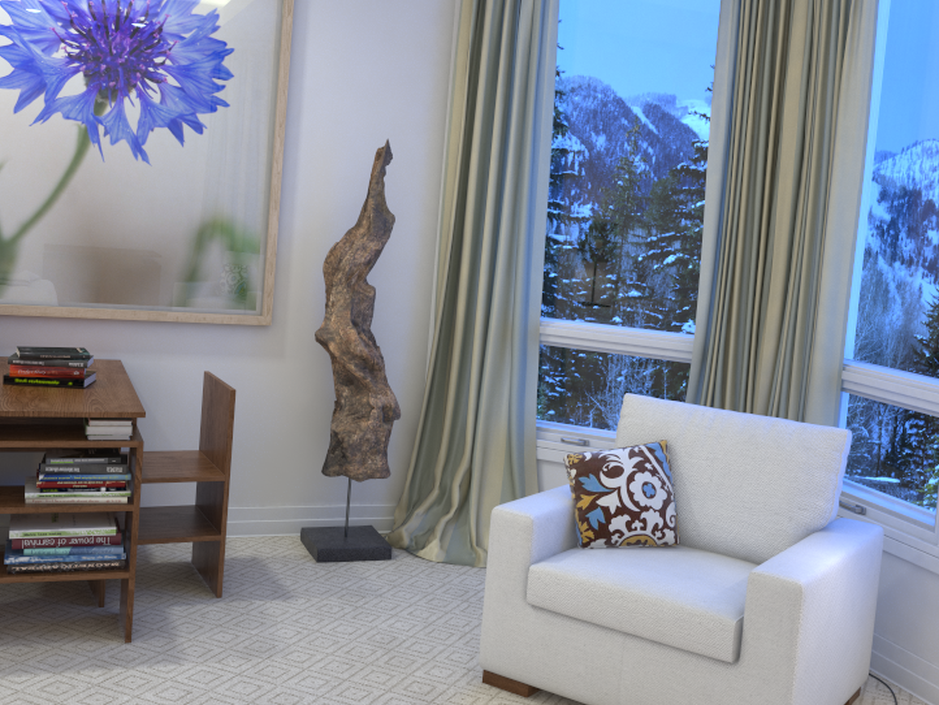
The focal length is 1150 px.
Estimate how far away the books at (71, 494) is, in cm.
297.1
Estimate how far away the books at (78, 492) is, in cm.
297.2
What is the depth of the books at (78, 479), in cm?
296.3
